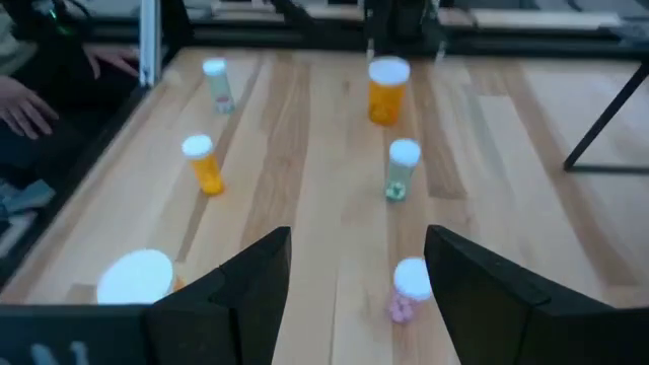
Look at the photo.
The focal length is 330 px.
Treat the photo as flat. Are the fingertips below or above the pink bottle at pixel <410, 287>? The fingertips appear above the pink bottle at pixel <410, 287> in the photo.
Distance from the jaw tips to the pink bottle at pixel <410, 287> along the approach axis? Approx. 7.7 centimetres.
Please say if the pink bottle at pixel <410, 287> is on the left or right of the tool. Right, no doubt.
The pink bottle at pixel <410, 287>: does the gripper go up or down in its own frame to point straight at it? Move the gripper down.
